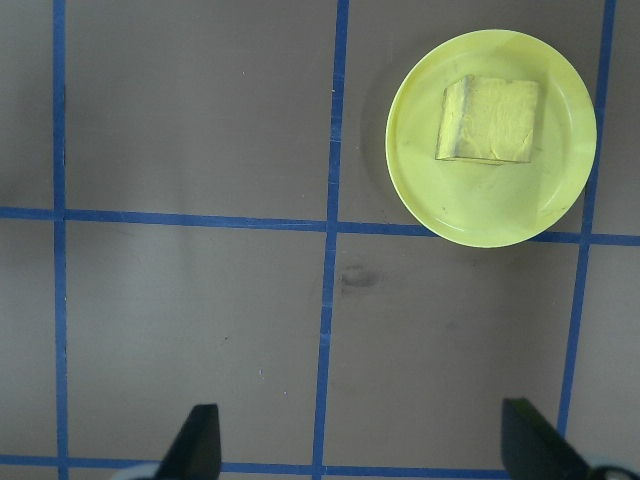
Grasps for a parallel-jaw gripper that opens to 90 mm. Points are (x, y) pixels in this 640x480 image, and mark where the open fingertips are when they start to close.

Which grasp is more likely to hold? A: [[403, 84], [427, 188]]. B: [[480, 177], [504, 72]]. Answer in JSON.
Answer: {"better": "B", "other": "misses"}

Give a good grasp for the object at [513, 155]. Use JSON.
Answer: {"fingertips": [[471, 70], [488, 175]]}

